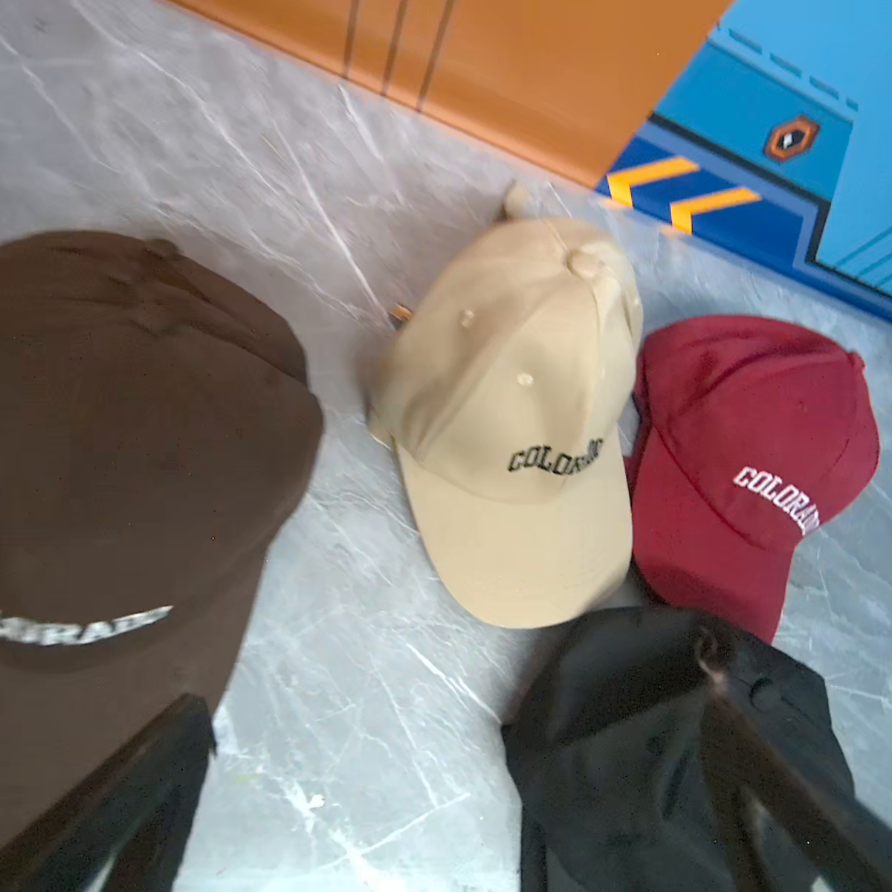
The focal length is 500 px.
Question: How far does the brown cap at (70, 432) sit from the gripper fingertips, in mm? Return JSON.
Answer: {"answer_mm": 168}

